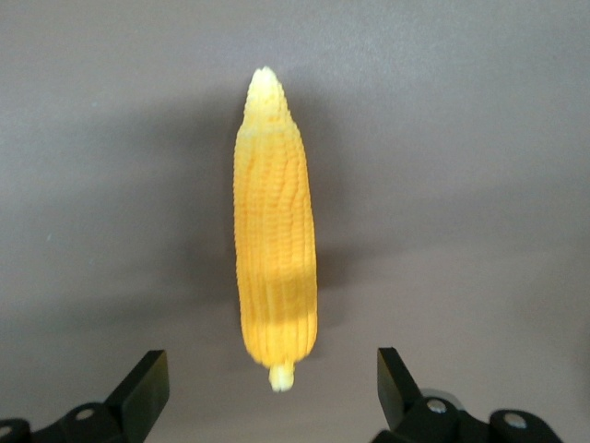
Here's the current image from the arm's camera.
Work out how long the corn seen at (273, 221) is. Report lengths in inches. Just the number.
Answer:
8.4
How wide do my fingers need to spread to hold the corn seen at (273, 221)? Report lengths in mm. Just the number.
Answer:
48
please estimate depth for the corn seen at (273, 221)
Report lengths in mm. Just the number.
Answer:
207
